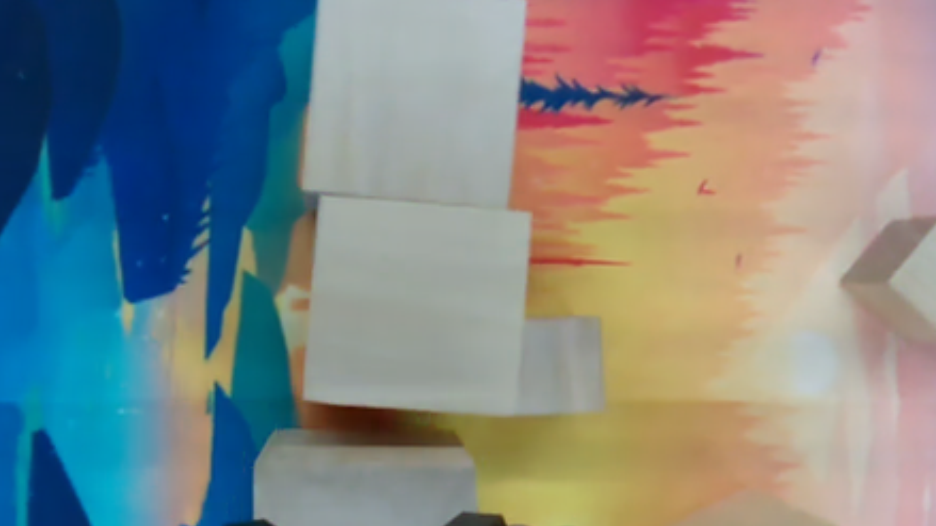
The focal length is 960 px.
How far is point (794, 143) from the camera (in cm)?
34.0
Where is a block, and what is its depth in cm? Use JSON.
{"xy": [416, 73], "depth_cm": 27.3}
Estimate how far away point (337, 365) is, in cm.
27.0
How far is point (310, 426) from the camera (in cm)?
32.7
